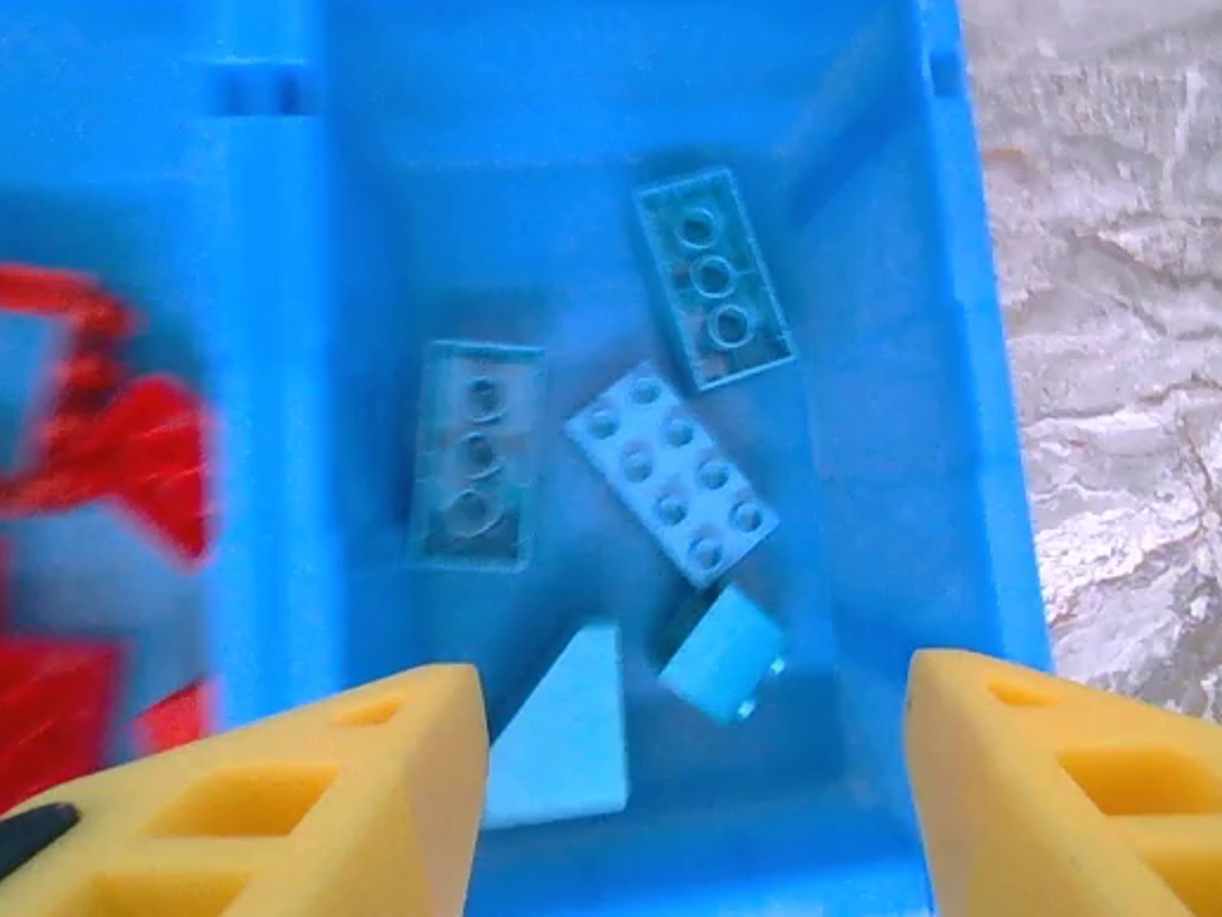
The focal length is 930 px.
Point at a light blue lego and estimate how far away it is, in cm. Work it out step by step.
Location: (556, 764)
Opposite edges: (508, 728), (623, 721)
Size in the image = √((623 - 508)² + (728 - 721)²) = 115 px
Real size ≈ 3.1 cm
Depth = focal length · real size / size in the image = 930 · 3.1 / 115 = 25.1 cm
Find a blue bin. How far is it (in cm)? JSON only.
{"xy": [336, 150], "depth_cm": 20.9}
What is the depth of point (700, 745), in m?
0.282
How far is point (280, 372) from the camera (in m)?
0.177
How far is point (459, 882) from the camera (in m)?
0.085
